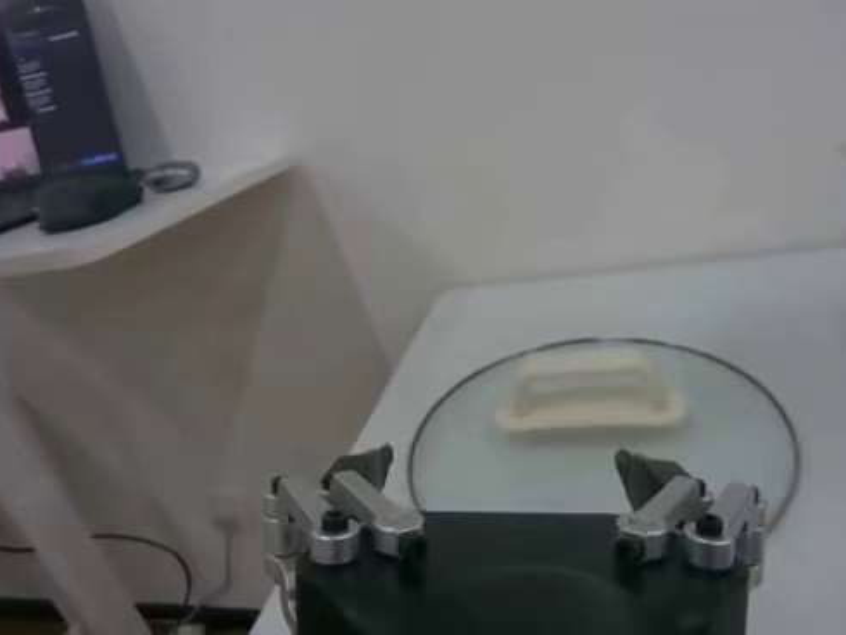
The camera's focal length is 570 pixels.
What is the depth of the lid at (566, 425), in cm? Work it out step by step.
True size ≈ 28.6 cm
Opposite edges: (425, 420), (794, 434)
Apparent size = √((794 − 425)² + (434 − 420)²) = 369 px
Distance = focal length × true size / apparent size = 570 × 28.6 / 369 = 44.2 cm
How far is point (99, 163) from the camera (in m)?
0.736
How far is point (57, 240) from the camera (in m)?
0.473
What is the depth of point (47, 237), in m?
0.497
